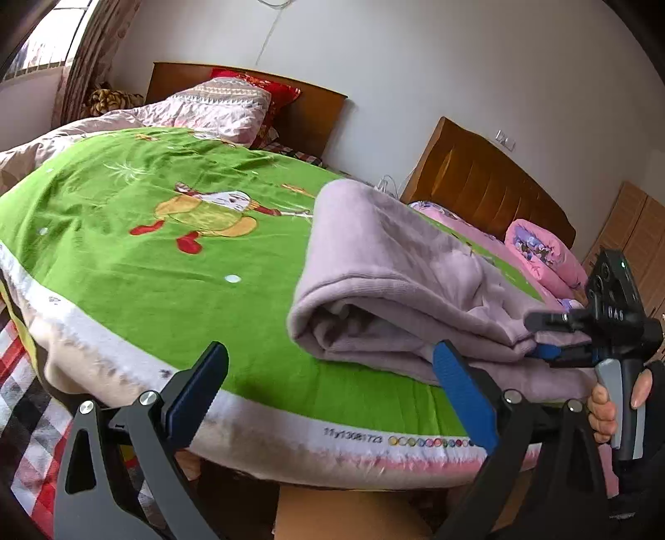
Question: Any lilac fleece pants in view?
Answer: Yes

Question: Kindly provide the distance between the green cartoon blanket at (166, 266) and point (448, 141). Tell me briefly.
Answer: I get 1719 mm.

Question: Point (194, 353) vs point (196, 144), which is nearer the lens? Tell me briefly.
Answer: The nearer one is point (194, 353).

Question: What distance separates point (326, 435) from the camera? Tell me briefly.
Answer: Close to 109 mm.

